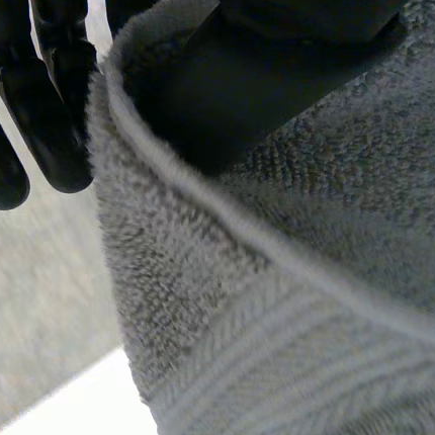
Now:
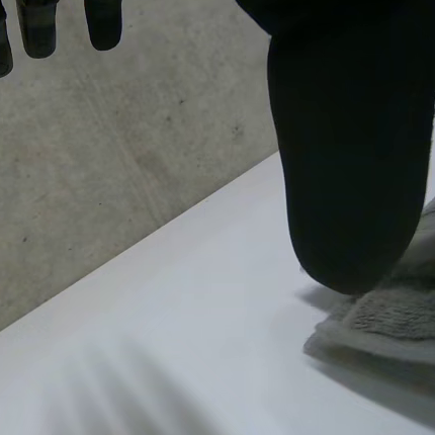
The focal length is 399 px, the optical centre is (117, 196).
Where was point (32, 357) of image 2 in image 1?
out of view
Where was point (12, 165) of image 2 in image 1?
[29, 267]
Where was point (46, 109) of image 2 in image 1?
[59, 216]
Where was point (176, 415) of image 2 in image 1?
out of view
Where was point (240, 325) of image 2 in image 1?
out of view
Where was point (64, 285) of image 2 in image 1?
[73, 375]
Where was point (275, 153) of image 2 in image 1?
hidden
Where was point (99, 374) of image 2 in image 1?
out of view
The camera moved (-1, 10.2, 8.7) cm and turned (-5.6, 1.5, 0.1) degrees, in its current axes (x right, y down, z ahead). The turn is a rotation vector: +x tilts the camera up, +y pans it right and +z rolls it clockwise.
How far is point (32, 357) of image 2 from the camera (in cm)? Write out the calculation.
Match in image 1: out of view, so can't triangulate
Depth by eye ≈ 45.6 cm
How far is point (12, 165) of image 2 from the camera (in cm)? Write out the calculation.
Match in image 1: (29, 267)
Lens distortion: small
Without the rotation = (29, 267) rotated by (5.6, -1.5, -0.1) degrees = (19, 228)
Shift in y = 228 - 165 = 63 px
Pixels from centre = 228 - 196 = 32 px
Depth = (focal length · move down - pixels from centre · move ahead) / shift = (399 · 10.2 - 32 · 8.7) / 63 = (4069.8 - 278.4) / 63 = 3791.4 / 63 = 60.2 cm
